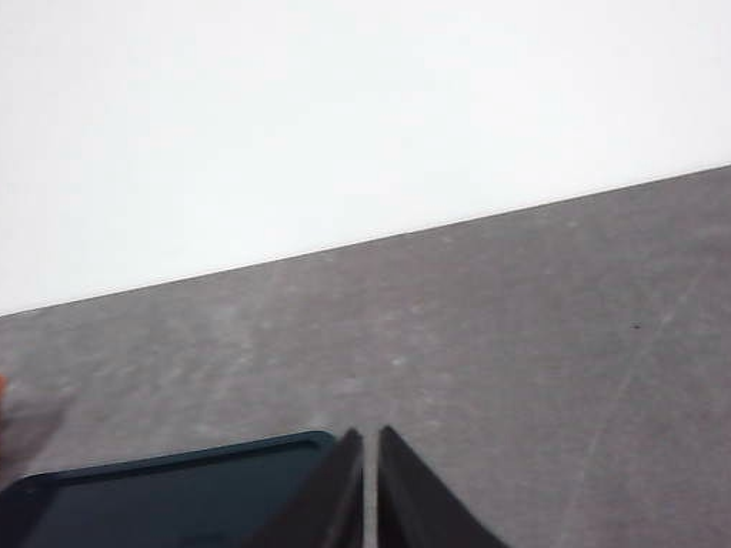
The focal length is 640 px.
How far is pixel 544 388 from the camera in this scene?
44.9 centimetres

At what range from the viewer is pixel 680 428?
38.5 cm

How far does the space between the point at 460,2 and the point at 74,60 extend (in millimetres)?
409

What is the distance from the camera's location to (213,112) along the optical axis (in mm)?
713

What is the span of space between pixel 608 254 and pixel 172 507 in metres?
0.43

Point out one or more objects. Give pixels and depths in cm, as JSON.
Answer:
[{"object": "dark tray", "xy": [143, 527], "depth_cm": 41.9}]

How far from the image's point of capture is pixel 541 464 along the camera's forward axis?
0.39 metres

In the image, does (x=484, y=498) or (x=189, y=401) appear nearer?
(x=484, y=498)

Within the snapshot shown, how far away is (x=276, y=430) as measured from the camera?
0.48 meters

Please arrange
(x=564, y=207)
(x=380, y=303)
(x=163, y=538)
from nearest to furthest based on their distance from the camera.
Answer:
1. (x=163, y=538)
2. (x=380, y=303)
3. (x=564, y=207)

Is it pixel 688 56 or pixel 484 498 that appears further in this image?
pixel 688 56

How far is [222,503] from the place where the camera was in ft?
1.38

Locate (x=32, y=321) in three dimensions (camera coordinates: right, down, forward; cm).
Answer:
(-41.6, 6.0, 80.7)

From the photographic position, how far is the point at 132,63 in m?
0.70

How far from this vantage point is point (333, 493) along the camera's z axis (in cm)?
9.4

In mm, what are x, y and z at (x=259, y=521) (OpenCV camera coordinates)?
(-66, 155, 398)

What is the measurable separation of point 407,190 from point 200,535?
45.3 centimetres

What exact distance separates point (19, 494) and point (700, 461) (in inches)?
18.44
